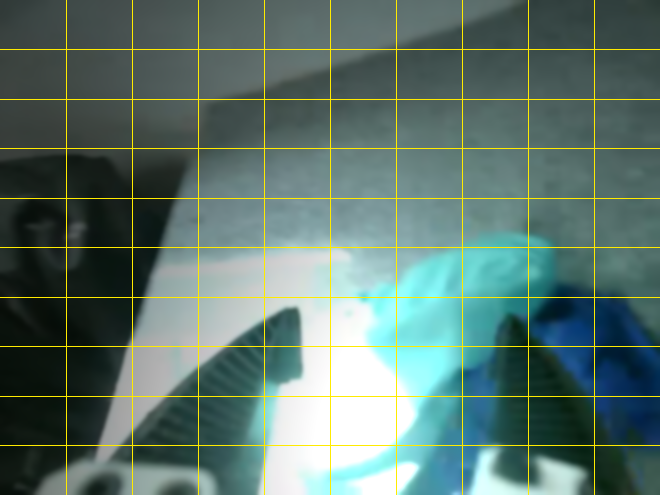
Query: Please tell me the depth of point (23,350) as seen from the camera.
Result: around 19.1 inches
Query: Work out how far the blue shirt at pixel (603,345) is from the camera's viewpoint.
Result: around 10.3 inches
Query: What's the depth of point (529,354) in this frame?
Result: around 4.3 inches
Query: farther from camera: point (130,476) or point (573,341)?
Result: point (573,341)
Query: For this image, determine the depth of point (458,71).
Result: around 16.7 inches
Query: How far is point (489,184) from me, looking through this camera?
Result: around 14.2 inches
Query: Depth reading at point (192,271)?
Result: around 19.3 inches
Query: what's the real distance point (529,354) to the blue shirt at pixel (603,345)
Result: around 7.5 inches
